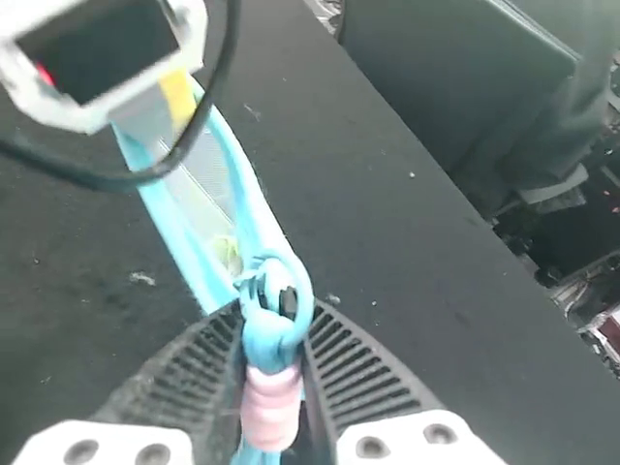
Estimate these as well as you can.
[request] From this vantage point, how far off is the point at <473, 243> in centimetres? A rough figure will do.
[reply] 46 cm
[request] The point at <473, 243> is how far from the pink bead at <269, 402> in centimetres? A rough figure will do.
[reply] 39 cm
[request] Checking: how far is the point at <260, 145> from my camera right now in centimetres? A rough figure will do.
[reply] 42 cm
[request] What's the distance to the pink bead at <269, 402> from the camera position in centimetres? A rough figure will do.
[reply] 11 cm
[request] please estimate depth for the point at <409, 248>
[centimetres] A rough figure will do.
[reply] 42 cm
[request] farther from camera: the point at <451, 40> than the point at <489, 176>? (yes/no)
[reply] no
